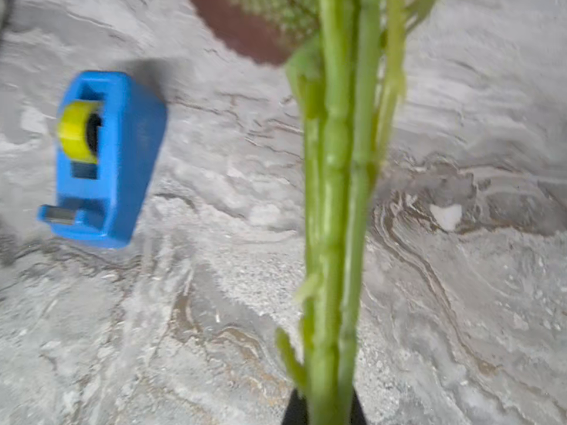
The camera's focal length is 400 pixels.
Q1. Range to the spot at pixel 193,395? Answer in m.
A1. The spot at pixel 193,395 lies at roughly 0.275 m from the camera.

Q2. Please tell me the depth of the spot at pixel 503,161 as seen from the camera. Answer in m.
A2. Relative to the camera, the spot at pixel 503,161 sits at a depth of 0.263 m.

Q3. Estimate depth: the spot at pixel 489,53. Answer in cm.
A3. The depth of the spot at pixel 489,53 is 28.6 cm.

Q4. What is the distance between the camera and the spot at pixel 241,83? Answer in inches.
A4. The depth of the spot at pixel 241,83 is 13.1 in.

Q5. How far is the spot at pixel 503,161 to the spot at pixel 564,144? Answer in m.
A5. The real-world distance between the spot at pixel 503,161 and the spot at pixel 564,144 is approximately 0.044 m.

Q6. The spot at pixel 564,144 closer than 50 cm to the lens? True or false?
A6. true

